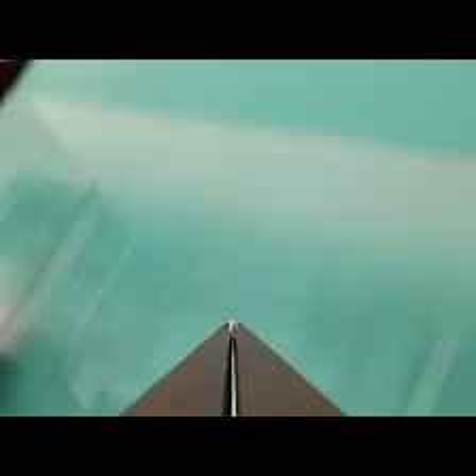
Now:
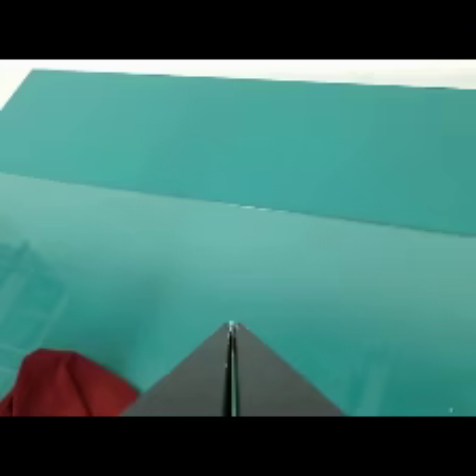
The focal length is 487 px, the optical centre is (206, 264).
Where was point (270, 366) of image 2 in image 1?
on the gripper
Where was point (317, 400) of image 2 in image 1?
on the gripper
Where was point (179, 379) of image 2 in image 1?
on the gripper
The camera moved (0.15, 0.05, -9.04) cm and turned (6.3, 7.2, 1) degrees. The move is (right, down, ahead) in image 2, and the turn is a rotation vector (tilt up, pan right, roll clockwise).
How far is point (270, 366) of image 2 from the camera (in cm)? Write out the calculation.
Same point in image 1: it moves with the camera, so can't triangulate
Depth by eye: about 13.0 cm
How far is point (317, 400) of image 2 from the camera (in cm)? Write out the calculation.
Same point in image 1: it moves with the camera, so can't triangulate
Depth by eye: about 11.1 cm
